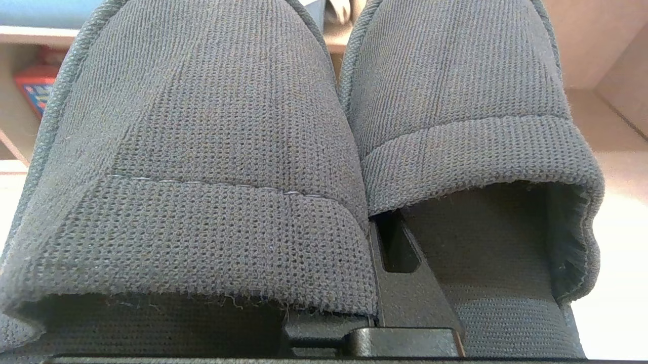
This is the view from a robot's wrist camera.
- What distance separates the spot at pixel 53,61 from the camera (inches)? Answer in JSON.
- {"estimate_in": 31.3}
